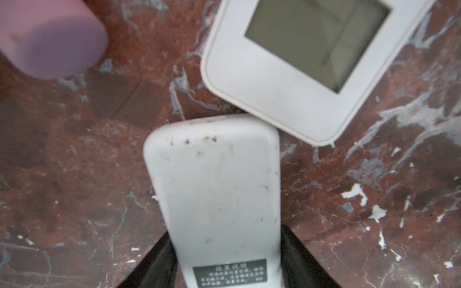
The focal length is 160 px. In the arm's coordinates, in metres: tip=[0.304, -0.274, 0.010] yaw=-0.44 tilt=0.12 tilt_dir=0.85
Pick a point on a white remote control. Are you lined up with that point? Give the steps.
White remote control: at (239, 247)
Where the gripper would land: (228, 236)
Error right in the picture ≈ 0.005 m
Error up in the picture ≈ 0.011 m (measured parallel to the ground, though from here the point appears below the landing spot)
Picture right, in the arm's axes = (cos(yaw), sin(yaw)) = (cos(-0.44), sin(-0.44)) = (0.905, -0.426)
Picture up, in the arm's axes = (-sin(yaw), cos(yaw)) = (0.426, 0.905)
Move = error right × picture right + error up × picture up = 0.005 × (0.905, -0.426) + 0.011 × (0.426, 0.905) = (0.009, 0.008) m
Target = tip + move = (0.304, -0.274) + (0.009, 0.008) = (0.313, -0.266) m
Length of the move = √(0.009² + 0.008²) = 0.012 m
Lined up (within 0.02 m)? 0.012 < 0.02, so yes
